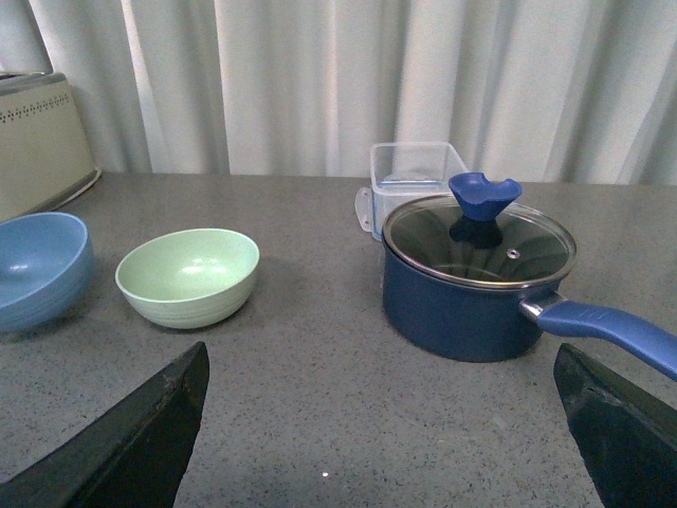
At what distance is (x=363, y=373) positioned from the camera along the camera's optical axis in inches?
14.00

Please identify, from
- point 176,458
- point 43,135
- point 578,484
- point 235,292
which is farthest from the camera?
point 43,135

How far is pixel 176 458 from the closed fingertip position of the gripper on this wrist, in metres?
0.047

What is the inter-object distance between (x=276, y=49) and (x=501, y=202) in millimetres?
503

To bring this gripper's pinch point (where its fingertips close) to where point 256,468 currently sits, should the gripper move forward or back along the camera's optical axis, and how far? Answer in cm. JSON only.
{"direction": "forward", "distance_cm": 18.2}

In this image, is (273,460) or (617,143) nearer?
(273,460)

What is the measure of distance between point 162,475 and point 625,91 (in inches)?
32.89

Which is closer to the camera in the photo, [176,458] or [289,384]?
[176,458]

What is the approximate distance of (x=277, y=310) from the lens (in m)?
0.429

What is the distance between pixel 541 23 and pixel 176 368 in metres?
0.724

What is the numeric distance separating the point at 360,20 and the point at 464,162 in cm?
29.8

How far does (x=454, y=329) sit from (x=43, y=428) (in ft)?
1.063

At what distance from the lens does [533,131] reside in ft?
2.297

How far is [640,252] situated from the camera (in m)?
0.537

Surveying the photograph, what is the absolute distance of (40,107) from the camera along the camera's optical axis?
608 millimetres

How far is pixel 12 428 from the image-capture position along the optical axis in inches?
12.25

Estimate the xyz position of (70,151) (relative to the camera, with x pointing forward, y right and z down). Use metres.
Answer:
(0.671, -0.432, -0.173)

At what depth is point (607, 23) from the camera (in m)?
0.649

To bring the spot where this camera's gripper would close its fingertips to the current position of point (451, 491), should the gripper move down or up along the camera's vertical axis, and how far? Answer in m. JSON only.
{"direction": "down", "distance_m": 0.126}

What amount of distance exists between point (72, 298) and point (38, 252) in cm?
11.7

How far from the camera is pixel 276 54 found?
0.680 meters

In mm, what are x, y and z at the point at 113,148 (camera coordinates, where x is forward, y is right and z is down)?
(776, -418, -205)

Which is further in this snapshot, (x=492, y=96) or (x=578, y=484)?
(x=492, y=96)

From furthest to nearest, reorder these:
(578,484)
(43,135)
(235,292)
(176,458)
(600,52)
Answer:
(600,52)
(43,135)
(235,292)
(578,484)
(176,458)

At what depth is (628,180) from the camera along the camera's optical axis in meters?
0.747

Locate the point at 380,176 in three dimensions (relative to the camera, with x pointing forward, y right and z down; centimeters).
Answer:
(72.3, 7.1, -14.2)

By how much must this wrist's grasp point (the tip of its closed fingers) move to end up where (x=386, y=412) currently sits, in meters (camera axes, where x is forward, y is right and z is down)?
(0.221, 0.029, 0.094)
